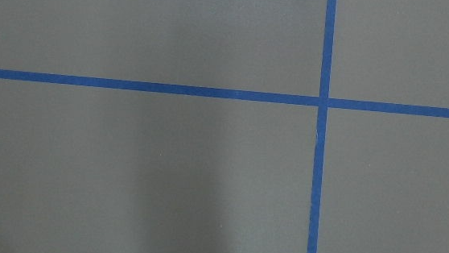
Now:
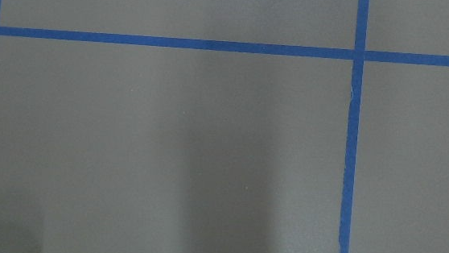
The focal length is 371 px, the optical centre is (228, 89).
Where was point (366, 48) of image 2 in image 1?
[330, 96]
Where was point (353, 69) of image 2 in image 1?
[318, 115]
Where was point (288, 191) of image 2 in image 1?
[259, 228]
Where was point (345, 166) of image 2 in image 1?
[311, 204]
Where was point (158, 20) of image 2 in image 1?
[135, 65]
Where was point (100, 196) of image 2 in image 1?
[77, 237]
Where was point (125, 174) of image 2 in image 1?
[103, 215]
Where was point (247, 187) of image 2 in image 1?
[221, 225]
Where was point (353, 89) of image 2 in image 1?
[318, 133]
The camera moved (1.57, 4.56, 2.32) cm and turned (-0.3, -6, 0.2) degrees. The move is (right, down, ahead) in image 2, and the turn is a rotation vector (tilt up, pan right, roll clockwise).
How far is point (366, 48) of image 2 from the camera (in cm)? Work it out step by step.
Same point in image 1: (330, 96)
Lens distortion: small
Corrected for the turn = (330, 96) rotated by (0.3, 6, -0.2) degrees = (373, 94)
Shift in y = 94 − 48 = 46 px
Pixels from centre = 94 − 89 = 5 px
Depth = (focal length × move down − pixels from centre × move ahead) ÷ shift = (371 × 4.56 − 5 × 2.32) ÷ 46 = (1691.76 − 11.6) ÷ 46 = 1680.16 ÷ 46 = 36.5 cm
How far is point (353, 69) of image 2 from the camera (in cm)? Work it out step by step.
Same point in image 1: (318, 115)
Lens distortion: small
Corrected for the turn = (318, 115) rotated by (0.3, 6, -0.2) degrees = (360, 113)
Shift in y = 113 − 69 = 44 px
Pixels from centre = 113 − 89 = 24 px
Depth = (focal length × move down − pixels from centre × move ahead) ÷ shift = (371 × 4.56 − 24 × 2.32) ÷ 44 = (1691.76 − 55.68) ÷ 44 = 1636.08 ÷ 44 = 37.2 cm
